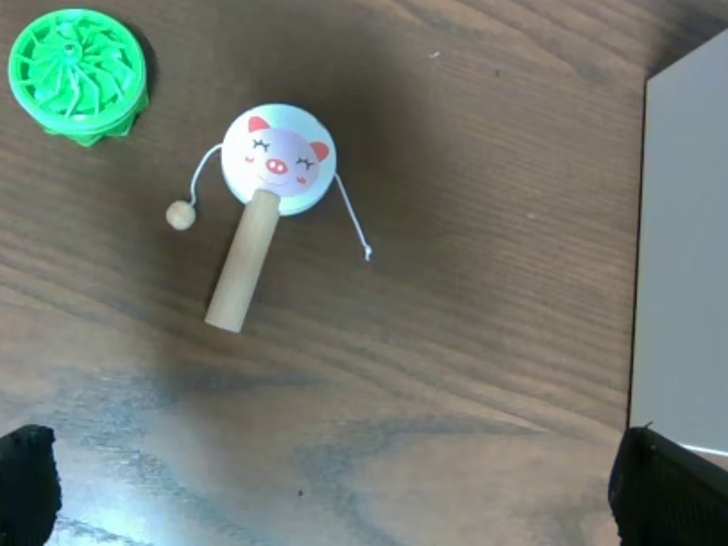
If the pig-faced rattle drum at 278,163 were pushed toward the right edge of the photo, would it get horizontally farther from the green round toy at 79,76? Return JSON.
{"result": "yes"}
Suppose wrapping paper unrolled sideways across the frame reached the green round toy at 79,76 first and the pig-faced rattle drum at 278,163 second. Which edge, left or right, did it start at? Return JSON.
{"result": "left"}
